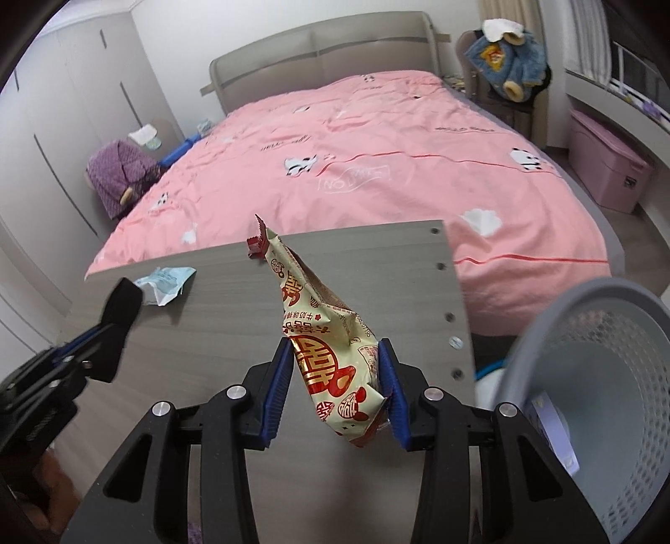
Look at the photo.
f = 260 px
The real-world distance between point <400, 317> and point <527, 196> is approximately 376 mm.
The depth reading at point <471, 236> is 333 mm.
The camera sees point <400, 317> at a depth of 193 mm.
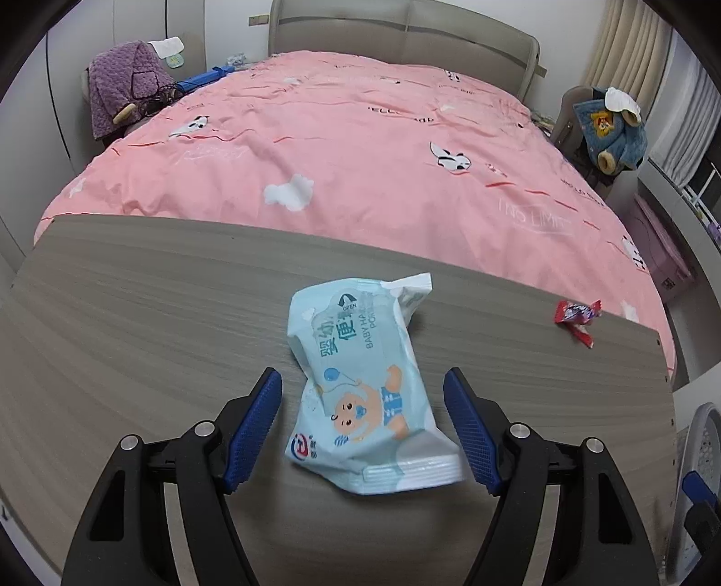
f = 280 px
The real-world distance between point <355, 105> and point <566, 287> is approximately 575 mm.
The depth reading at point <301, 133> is 421 mm.
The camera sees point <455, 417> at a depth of 95 mm.
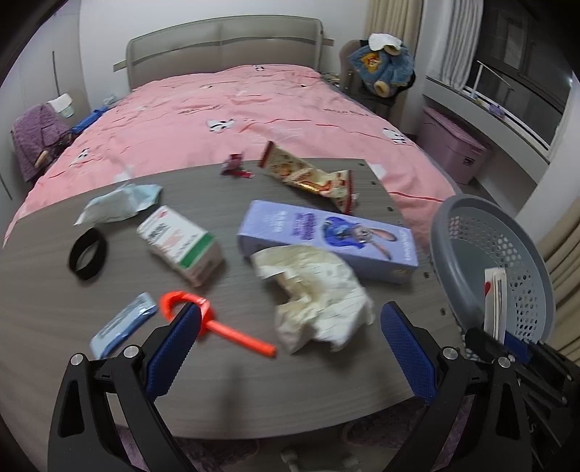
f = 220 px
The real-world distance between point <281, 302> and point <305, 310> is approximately 41 mm.
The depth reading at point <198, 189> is 249 mm.
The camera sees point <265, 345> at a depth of 143 mm.
